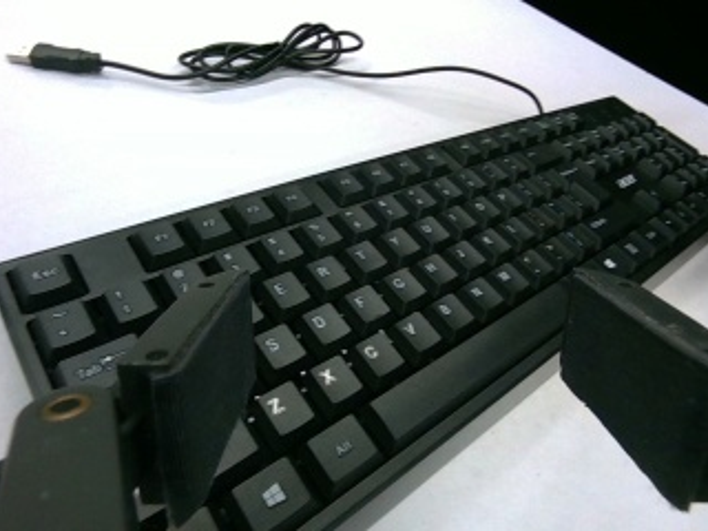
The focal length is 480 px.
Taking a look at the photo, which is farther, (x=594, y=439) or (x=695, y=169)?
(x=695, y=169)

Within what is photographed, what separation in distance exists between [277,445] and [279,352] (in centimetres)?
2.4

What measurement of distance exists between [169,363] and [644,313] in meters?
0.072

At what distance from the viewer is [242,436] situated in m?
0.123

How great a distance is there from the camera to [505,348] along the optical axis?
15.4cm

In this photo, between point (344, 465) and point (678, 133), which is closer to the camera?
point (344, 465)

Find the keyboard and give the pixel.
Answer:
(434, 233)

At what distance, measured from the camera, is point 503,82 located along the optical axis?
0.295 meters

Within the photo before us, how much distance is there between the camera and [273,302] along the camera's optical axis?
146mm

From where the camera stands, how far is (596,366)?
84mm

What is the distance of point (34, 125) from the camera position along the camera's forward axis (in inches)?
7.59

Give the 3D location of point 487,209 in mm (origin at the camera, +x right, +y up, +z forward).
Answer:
(53, 22, 189)

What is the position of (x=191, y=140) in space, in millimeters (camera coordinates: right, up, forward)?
(-69, 53, 207)

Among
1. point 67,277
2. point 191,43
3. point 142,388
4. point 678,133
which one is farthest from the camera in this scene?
point 678,133

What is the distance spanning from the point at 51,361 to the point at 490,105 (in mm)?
250

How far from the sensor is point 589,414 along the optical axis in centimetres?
16.5

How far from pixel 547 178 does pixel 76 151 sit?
197 mm

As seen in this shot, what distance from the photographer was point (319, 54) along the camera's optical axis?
0.267 metres
